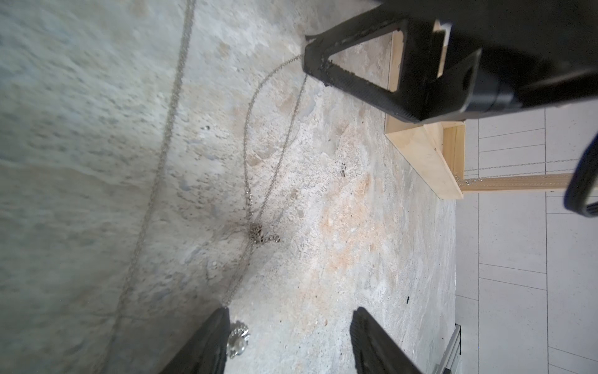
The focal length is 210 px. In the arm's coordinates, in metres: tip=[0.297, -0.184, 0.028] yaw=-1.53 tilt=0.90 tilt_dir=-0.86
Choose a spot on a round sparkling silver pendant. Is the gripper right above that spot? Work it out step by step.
Round sparkling silver pendant: pixel (237, 336)
Where the gripper would land: (258, 298)
Offset right in the image ~ -0.013 m
Offset up in the image ~ -0.013 m
Image right, in the arm's axes = (cos(yaw), sin(yaw)) = (cos(-1.53), sin(-1.53)) = (0.041, -0.999)
Image up, in the arm's axes = (-sin(yaw), cos(yaw)) = (0.999, 0.041)
Move = offset right * image right + offset up * image up = -0.013 * (0.041, -0.999) + (-0.013) * (0.999, 0.041) = (-0.014, 0.012) m
Goal = tip + move = (0.297, -0.184) + (-0.014, 0.012) = (0.283, -0.172) m
Length of the move = sqrt((-0.014)**2 + 0.012**2) = 0.018 m
Lined up (within 0.02 m)? 0.018 < 0.02, so yes
